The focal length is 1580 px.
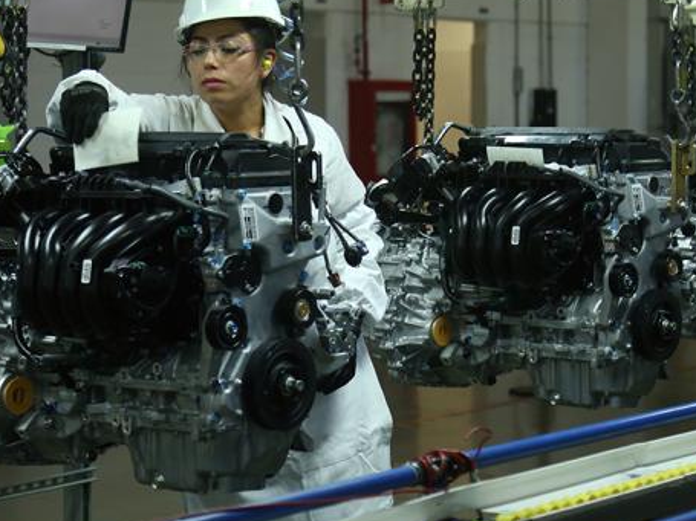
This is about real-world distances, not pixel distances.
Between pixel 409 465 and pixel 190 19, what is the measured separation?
5.14 ft

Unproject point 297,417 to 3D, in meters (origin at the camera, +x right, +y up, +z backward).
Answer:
(-0.14, -0.44, -4.43)

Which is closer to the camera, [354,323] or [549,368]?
[354,323]

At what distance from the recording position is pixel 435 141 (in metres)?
7.09

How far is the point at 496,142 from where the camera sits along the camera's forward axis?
697cm

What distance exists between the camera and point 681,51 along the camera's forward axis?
6.47 m

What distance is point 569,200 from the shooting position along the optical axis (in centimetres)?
666

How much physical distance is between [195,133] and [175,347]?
0.62 m

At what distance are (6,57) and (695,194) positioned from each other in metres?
4.06

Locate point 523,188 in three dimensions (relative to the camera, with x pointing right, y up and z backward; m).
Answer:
(0.76, 0.31, -6.80)

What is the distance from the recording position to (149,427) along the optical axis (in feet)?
15.2

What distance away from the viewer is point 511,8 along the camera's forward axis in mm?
16418

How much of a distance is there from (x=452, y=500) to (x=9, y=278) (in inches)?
73.1

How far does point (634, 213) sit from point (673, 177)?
24cm

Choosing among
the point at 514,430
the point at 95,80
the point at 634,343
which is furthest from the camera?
the point at 514,430

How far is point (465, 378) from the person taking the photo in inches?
278

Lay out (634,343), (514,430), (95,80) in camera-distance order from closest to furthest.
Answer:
(95,80) → (634,343) → (514,430)

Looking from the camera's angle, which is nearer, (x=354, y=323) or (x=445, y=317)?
(x=354, y=323)

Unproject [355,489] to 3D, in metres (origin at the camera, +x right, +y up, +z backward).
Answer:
(0.02, -0.50, -3.46)

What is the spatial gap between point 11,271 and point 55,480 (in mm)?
960

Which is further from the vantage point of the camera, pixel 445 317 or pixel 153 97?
pixel 445 317

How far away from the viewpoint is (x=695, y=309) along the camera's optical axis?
730 cm

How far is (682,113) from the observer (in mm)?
6442
